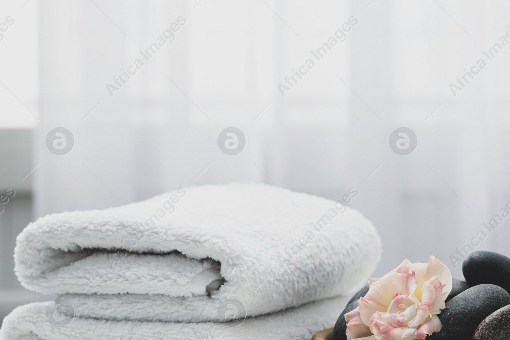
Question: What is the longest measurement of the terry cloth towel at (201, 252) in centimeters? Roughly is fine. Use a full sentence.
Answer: In the real world, the longest dimension of the terry cloth towel at (201, 252) is about 25 cm.

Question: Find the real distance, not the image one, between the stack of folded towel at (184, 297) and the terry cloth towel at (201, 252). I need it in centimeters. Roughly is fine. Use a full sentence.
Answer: The 3D distance between the stack of folded towel at (184, 297) and the terry cloth towel at (201, 252) comes to 4 cm.

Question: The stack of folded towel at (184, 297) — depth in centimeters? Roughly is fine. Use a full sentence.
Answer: The estimated depth of the stack of folded towel at (184, 297) from the camera is 61 cm.

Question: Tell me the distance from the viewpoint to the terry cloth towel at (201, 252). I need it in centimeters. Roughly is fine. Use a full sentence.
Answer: The camera's distance to the terry cloth towel at (201, 252) comes out to 60 cm.

